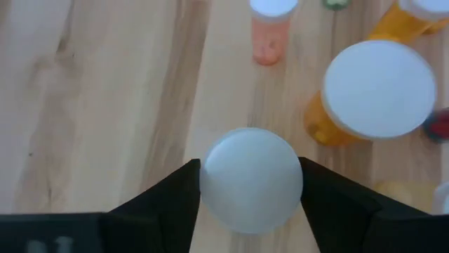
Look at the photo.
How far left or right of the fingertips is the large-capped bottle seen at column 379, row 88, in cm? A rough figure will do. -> Right: 6 cm
